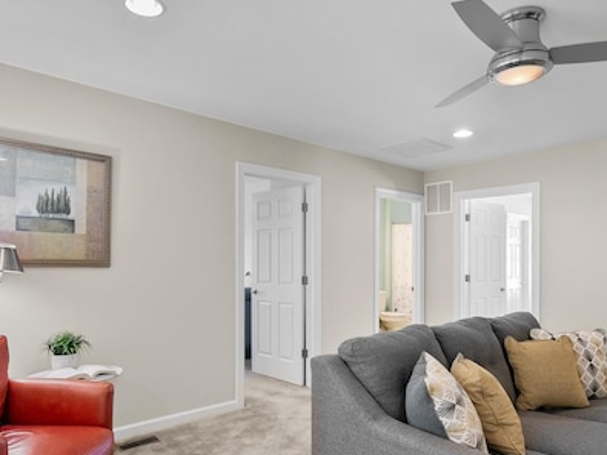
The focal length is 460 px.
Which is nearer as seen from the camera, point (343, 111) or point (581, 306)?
point (343, 111)

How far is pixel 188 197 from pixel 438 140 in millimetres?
2337

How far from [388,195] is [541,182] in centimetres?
155

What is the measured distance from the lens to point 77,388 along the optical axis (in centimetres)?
215

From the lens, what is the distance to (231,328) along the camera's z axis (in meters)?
3.79

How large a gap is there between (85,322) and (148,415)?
829 millimetres

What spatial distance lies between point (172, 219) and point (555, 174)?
3.66 metres

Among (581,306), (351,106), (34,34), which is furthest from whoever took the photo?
(581,306)

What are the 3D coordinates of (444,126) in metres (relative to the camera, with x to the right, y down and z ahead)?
(1.18, -0.82, 3.97)

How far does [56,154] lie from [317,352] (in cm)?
282

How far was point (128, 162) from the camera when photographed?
3345 mm

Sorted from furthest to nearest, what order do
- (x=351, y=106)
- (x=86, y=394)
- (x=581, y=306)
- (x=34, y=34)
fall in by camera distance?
(x=581, y=306) → (x=351, y=106) → (x=34, y=34) → (x=86, y=394)

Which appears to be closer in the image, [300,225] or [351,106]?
[351,106]

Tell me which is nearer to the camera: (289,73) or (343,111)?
(289,73)

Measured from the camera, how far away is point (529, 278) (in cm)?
478

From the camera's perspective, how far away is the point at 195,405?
3.50 metres

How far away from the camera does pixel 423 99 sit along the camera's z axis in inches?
133

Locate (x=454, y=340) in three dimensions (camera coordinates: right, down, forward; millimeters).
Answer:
(769, 580, 2303)

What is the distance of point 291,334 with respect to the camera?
4.69 m

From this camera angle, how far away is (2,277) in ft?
9.01

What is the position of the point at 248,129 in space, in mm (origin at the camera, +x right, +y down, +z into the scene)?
(-470, -812, 4075)

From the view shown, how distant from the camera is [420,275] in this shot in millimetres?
5574

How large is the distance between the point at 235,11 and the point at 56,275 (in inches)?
76.2
